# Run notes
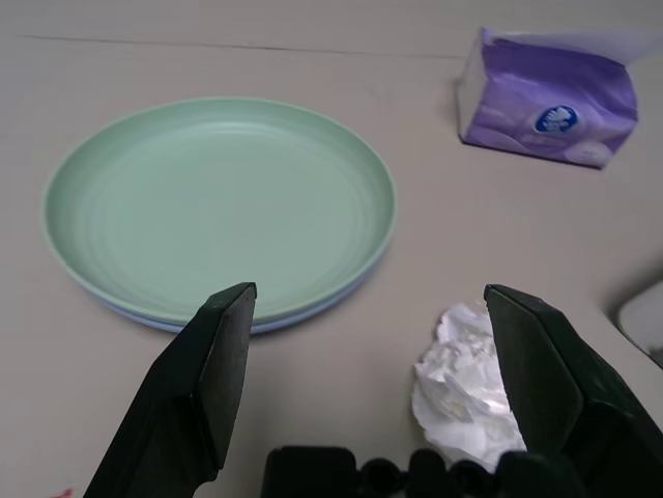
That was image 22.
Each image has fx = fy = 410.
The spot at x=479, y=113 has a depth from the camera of 0.306 meters.
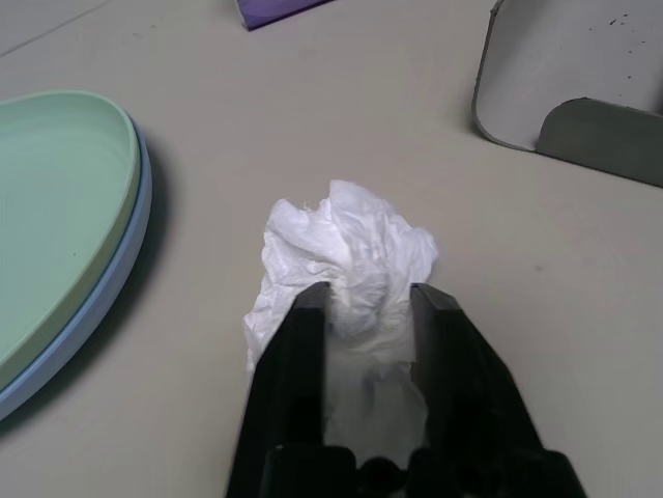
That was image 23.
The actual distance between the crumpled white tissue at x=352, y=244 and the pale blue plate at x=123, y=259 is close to 0.091 meters.
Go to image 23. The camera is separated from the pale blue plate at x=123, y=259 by 0.153 meters.
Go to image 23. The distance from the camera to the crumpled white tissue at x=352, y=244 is 0.120 meters.
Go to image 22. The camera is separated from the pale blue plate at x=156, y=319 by 0.178 meters.
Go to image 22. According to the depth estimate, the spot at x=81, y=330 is 0.195 meters from the camera.
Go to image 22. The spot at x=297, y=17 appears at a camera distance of 0.455 meters.
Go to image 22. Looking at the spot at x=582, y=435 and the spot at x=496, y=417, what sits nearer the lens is the spot at x=582, y=435.
